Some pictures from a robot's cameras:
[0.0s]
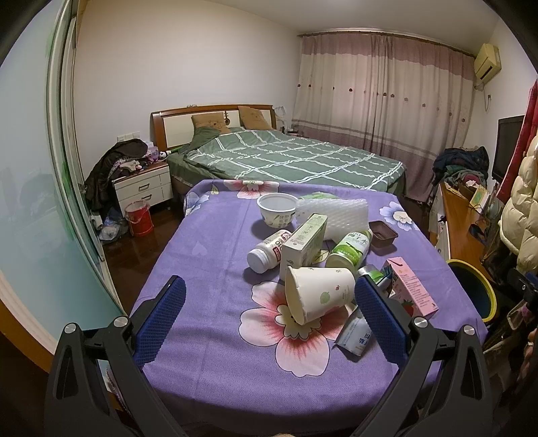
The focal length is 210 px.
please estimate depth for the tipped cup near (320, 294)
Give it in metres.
0.240
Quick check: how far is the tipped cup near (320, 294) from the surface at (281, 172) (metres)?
1.138
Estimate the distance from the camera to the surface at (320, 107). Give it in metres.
2.999
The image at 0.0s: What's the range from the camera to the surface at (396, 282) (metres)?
0.260
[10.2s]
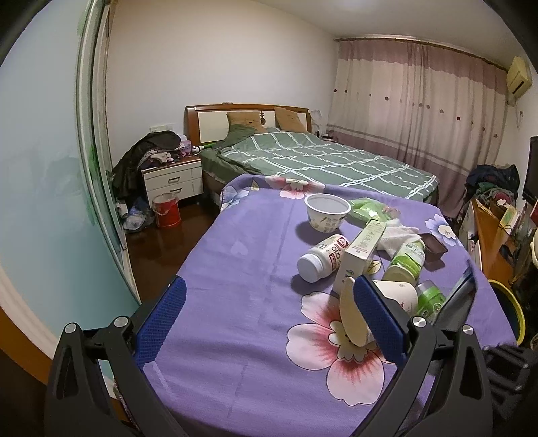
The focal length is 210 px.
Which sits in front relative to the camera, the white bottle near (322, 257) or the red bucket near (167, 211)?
white bottle
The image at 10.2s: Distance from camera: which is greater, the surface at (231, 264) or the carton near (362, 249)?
surface at (231, 264)
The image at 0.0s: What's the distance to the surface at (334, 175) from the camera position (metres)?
1.310
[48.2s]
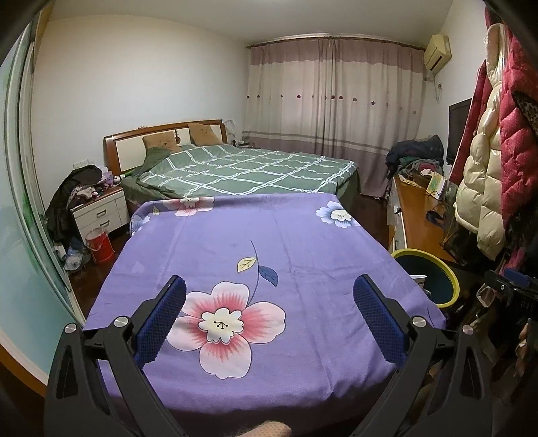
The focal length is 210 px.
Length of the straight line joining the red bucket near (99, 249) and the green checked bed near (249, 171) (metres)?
1.473
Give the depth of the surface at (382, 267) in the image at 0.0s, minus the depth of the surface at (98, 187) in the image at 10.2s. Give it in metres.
-0.646
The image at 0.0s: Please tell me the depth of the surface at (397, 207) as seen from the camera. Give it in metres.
0.542
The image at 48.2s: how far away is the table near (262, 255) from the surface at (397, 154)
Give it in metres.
2.327
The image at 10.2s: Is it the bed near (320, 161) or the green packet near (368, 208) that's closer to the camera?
green packet
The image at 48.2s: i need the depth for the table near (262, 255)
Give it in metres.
0.419
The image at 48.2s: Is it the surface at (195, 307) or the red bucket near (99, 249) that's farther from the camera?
red bucket near (99, 249)
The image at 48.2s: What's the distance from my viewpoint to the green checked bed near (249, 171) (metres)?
1.703
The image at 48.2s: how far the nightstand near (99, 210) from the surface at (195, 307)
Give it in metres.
1.819
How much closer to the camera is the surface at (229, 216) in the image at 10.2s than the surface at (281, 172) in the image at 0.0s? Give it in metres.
0.866
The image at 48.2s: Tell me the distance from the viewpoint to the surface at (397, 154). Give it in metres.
1.965
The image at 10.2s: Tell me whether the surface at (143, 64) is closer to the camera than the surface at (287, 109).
Yes
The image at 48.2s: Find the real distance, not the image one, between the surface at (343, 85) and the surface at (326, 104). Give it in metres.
0.404
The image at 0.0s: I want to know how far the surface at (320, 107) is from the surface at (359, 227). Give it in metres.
3.327
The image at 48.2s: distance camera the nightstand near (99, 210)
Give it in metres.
1.424
